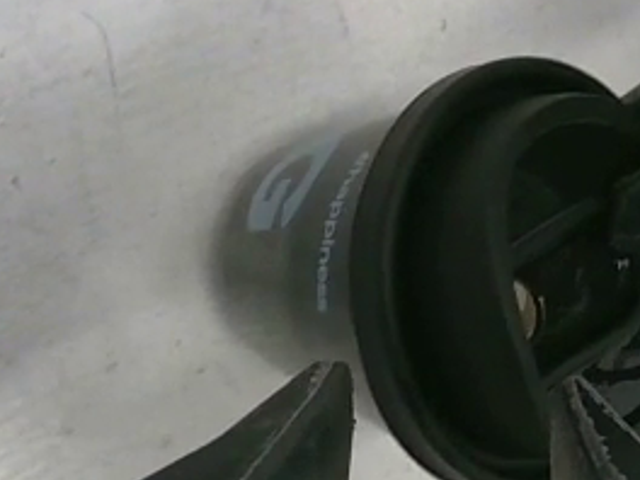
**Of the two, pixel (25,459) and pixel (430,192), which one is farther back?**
Farther: pixel (25,459)

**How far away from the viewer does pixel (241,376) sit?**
I'd estimate 0.263m.

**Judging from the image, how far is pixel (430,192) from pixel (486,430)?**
Looks like 0.044m.

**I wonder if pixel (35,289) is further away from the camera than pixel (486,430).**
Yes

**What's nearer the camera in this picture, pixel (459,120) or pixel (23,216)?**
Closer: pixel (459,120)

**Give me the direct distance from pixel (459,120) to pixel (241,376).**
I get 0.114m.

